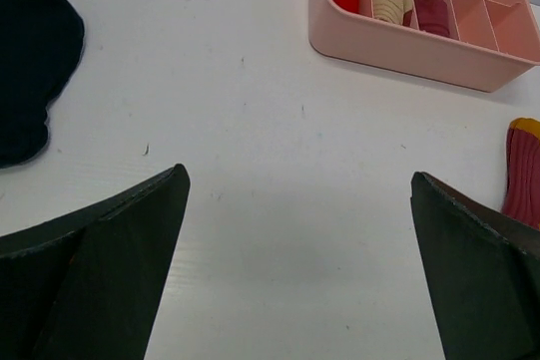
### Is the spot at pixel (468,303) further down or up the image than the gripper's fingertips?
The spot at pixel (468,303) is further down in the image.

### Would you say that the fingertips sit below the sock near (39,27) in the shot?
Yes.

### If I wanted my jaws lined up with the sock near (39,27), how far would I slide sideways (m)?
It comes to 0.255 m to the left.

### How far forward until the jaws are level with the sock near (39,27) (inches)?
8.7 in more.

